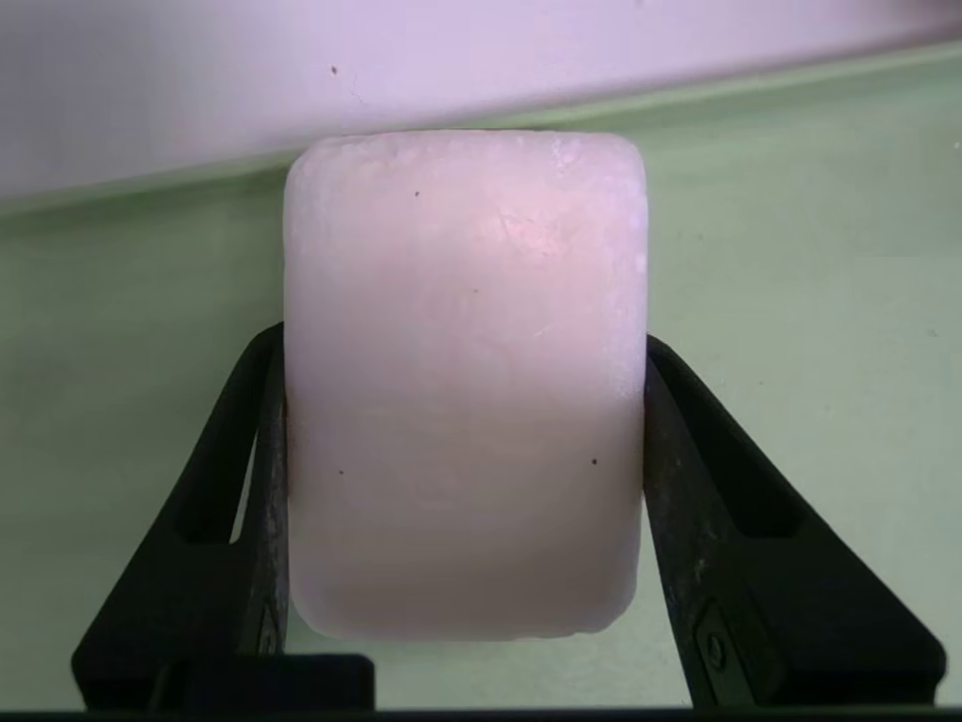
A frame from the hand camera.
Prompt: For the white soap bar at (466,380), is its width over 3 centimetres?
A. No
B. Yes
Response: B. Yes

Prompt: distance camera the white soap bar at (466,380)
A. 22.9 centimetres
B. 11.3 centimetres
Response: B. 11.3 centimetres

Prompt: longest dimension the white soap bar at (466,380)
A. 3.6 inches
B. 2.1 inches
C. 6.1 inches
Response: A. 3.6 inches

